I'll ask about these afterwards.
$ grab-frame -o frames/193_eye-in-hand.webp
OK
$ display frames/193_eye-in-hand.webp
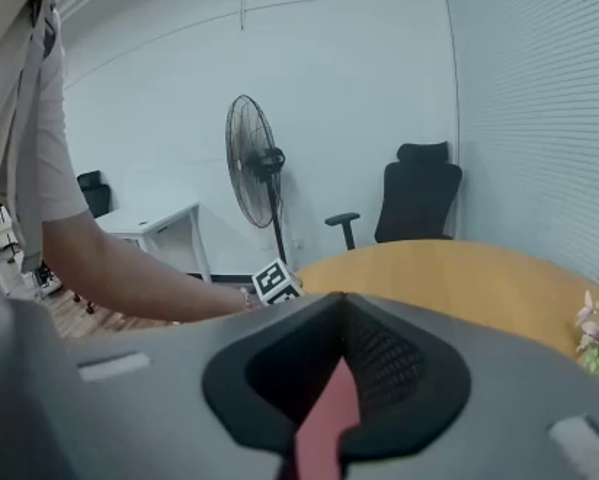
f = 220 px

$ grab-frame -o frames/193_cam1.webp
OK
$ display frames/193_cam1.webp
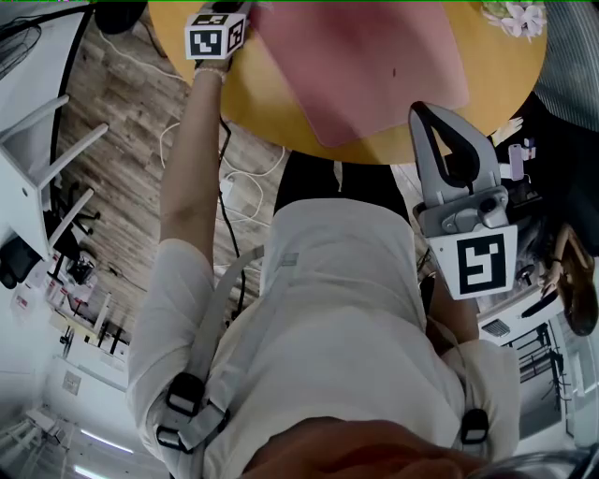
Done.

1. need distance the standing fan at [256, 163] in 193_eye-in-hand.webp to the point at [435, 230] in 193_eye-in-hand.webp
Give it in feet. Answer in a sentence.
Going straight from the standing fan at [256, 163] in 193_eye-in-hand.webp to the point at [435, 230] in 193_eye-in-hand.webp covers 3.6 ft.
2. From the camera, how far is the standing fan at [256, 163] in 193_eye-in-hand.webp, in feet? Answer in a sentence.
The standing fan at [256, 163] in 193_eye-in-hand.webp is at a depth of 4.1 ft.
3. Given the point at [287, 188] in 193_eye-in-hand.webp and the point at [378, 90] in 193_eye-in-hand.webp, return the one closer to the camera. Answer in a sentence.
The nearer to the camera, of the point at [287, 188] in 193_eye-in-hand.webp and the point at [378, 90] in 193_eye-in-hand.webp, is the point at [378, 90] in 193_eye-in-hand.webp.
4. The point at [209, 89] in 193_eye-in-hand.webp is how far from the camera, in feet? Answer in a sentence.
The depth of the point at [209, 89] in 193_eye-in-hand.webp is 4.5 ft.
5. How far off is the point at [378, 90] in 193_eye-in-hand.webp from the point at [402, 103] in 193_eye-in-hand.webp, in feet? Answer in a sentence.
The 3D distance between the point at [402, 103] in 193_eye-in-hand.webp and the point at [378, 90] in 193_eye-in-hand.webp comes to 0.6 ft.
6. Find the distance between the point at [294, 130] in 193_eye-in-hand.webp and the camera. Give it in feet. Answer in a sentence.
The distance from the camera to the point at [294, 130] in 193_eye-in-hand.webp is 4.5 ft.
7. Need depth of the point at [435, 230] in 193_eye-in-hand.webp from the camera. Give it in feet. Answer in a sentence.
The point at [435, 230] in 193_eye-in-hand.webp appears at a camera distance of 3.5 ft.
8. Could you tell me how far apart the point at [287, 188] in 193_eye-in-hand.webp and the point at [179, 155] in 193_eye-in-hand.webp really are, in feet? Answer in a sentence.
In the real scene, the point at [287, 188] in 193_eye-in-hand.webp and the point at [179, 155] in 193_eye-in-hand.webp are separated by 3.1 ft, point to point.
